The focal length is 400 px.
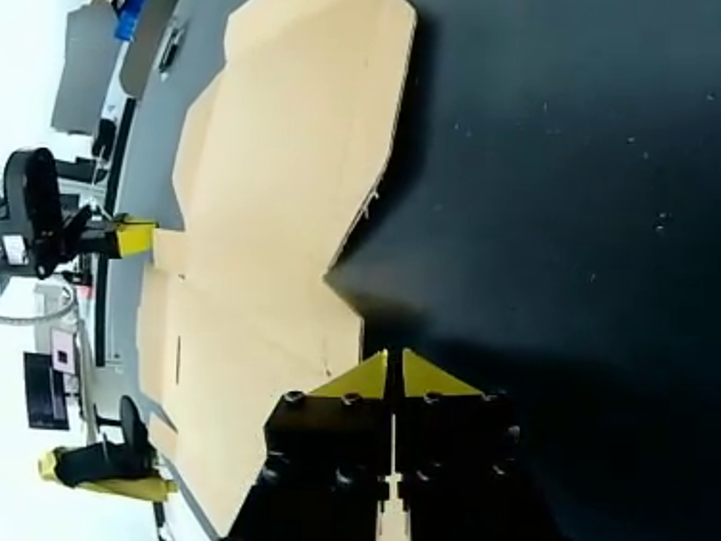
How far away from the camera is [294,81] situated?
195 millimetres

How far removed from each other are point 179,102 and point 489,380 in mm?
441

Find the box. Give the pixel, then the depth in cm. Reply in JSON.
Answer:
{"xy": [288, 137], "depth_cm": 19.2}

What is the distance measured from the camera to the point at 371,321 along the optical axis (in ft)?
0.470

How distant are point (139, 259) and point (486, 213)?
1.560 ft

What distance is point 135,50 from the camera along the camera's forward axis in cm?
135.9

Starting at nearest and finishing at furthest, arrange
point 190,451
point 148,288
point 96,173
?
point 190,451
point 148,288
point 96,173

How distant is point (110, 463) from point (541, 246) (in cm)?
278.3

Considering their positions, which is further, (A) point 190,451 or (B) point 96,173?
(B) point 96,173

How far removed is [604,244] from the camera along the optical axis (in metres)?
0.084

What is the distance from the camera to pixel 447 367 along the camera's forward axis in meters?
0.118

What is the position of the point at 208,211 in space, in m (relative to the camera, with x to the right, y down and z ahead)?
(-0.106, -0.038, 0.265)

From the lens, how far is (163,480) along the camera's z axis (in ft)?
7.302

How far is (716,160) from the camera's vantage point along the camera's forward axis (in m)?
0.062

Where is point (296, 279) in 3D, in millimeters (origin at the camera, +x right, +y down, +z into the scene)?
(-28, 4, 178)

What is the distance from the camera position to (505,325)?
104mm

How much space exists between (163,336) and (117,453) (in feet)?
8.058

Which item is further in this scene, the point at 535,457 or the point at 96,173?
the point at 96,173
